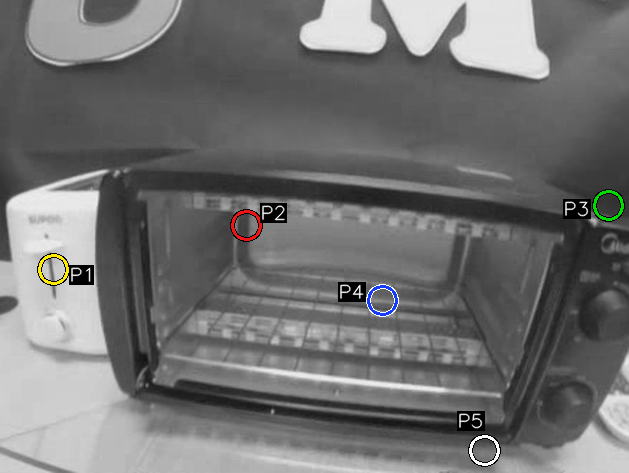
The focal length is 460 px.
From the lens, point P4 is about 455 millimetres away.
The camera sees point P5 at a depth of 289 millimetres.
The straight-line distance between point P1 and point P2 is 213 millimetres.
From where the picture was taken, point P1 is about 352 millimetres away.
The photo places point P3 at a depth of 595 millimetres.
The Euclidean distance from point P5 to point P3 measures 501 millimetres.
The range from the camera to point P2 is 498 millimetres.
